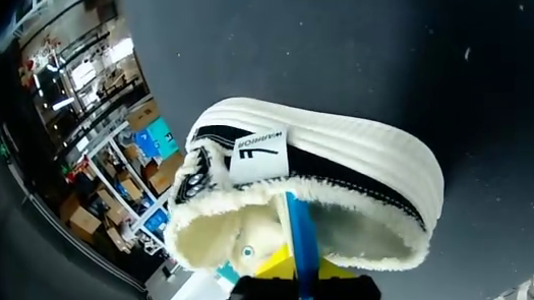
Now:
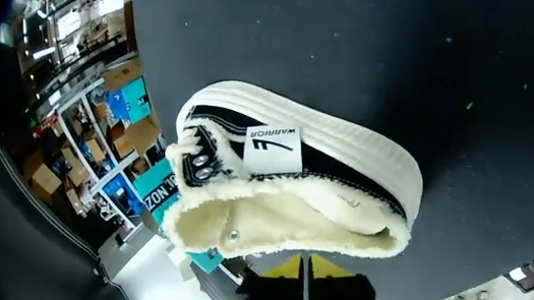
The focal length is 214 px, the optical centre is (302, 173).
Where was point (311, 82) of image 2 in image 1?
[299, 85]
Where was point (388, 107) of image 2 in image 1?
[383, 90]
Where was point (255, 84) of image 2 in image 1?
[251, 97]
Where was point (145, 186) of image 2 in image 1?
hidden
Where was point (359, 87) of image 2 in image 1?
[346, 76]
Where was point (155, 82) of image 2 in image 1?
[170, 118]
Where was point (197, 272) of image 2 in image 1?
hidden
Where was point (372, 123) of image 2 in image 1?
[372, 114]
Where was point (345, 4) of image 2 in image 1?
out of view
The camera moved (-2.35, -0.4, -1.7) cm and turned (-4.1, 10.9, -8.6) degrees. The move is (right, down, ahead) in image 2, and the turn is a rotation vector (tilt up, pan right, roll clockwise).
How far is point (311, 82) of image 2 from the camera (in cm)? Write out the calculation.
In image 1: (299, 85)
Lens distortion: too large to triangulate
Depth by eye ~ 14.1 cm
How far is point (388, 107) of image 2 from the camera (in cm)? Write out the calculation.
In image 1: (383, 90)
Lens distortion: too large to triangulate
Depth by eye ~ 11.9 cm
